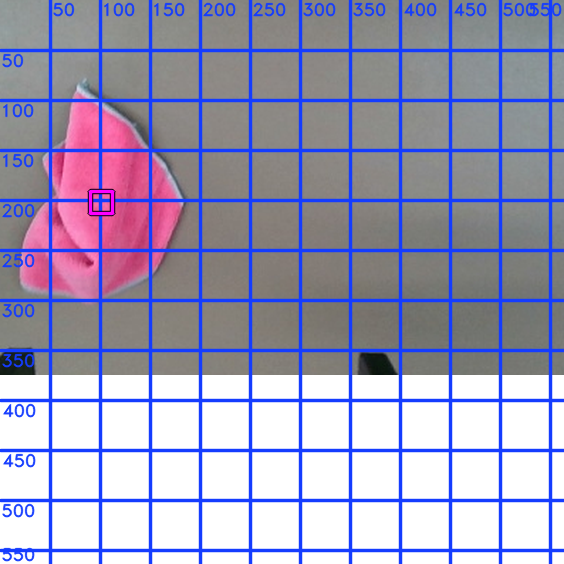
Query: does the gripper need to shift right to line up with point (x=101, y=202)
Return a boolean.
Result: False
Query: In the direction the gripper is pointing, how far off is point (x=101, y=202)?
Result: 34.0 centimeters
